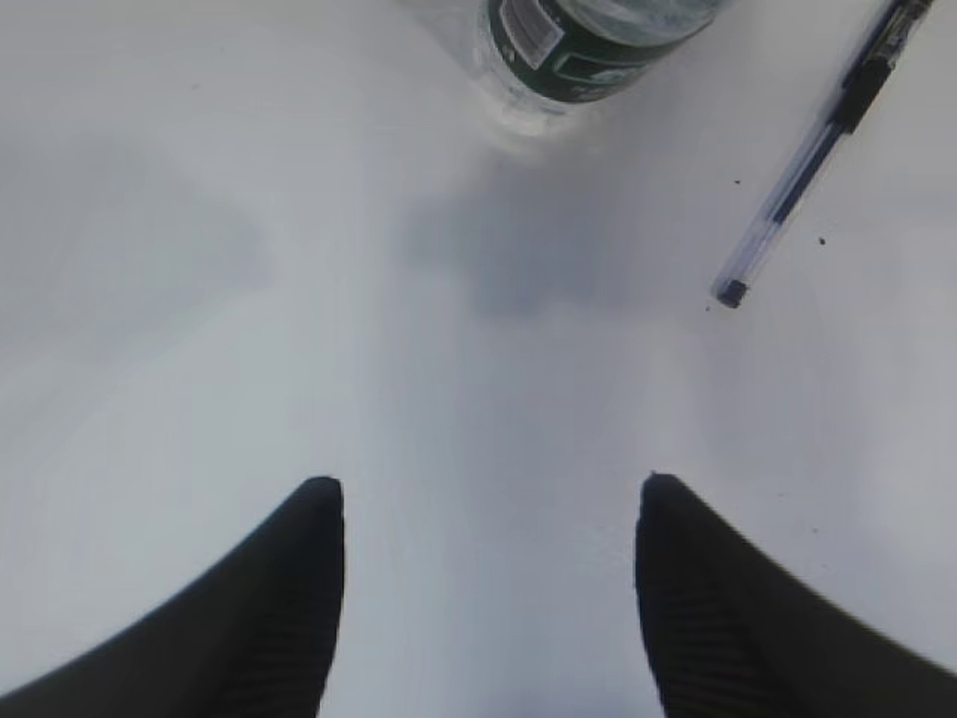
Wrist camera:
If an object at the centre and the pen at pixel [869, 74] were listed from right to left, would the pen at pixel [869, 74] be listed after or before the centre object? Before.
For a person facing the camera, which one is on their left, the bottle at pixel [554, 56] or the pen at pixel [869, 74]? The pen.
